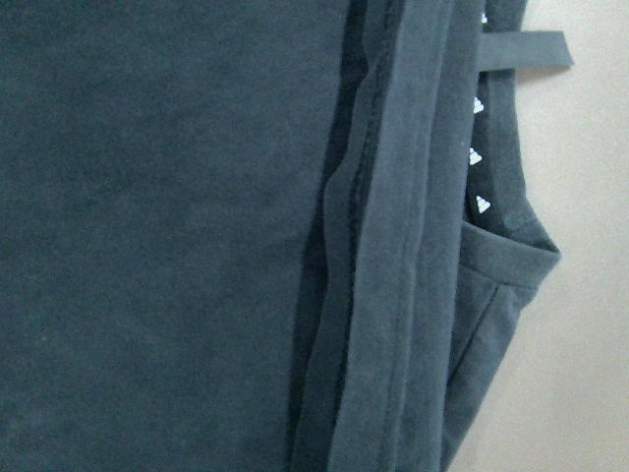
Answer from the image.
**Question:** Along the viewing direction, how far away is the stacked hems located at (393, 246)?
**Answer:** Estimated at 15.6 centimeters.

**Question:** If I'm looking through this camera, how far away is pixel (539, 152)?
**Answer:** 18.8 centimeters or so.

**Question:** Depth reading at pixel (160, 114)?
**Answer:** Approximately 15.5 centimeters.

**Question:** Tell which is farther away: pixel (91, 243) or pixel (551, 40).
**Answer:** The farther one is pixel (551, 40).

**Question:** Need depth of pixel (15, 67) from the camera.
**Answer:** About 14.6 centimeters from the camera.

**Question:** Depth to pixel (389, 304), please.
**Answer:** That's 15.7 centimeters.

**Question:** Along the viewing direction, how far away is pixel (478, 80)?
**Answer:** Around 17.8 centimeters.

